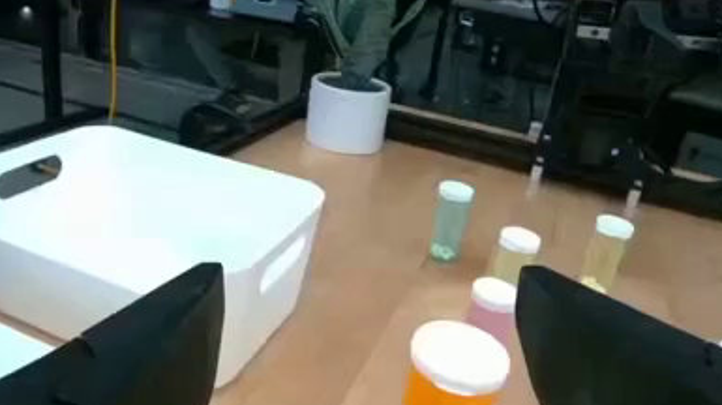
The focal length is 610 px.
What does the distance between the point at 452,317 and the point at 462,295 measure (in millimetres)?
33

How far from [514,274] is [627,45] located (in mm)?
242

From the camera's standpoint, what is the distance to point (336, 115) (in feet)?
2.223

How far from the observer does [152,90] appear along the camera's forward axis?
363.0 cm

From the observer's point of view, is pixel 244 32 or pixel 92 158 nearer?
pixel 92 158

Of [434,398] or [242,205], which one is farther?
[242,205]

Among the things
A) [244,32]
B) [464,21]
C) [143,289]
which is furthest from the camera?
[244,32]

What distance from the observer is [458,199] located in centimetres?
47.5

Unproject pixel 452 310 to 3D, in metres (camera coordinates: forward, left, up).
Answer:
(0.435, -0.064, -0.076)

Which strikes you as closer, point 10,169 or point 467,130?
point 10,169

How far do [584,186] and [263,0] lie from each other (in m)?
1.516

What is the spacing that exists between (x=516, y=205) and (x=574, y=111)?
0.147 meters

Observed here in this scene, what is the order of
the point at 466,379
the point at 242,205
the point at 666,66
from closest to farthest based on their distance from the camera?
the point at 466,379 < the point at 242,205 < the point at 666,66

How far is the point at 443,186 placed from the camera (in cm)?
48.2

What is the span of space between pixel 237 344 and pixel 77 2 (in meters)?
2.529

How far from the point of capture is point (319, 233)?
0.507 meters

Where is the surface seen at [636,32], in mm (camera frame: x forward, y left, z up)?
(520, -229, 142)

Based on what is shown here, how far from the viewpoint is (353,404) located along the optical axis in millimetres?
330

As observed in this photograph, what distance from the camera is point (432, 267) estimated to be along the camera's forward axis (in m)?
0.485

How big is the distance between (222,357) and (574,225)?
16.21 inches

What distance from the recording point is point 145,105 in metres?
3.378

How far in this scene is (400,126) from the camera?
776mm

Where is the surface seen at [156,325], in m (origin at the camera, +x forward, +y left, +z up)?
(0.078, 0.027, -0.016)
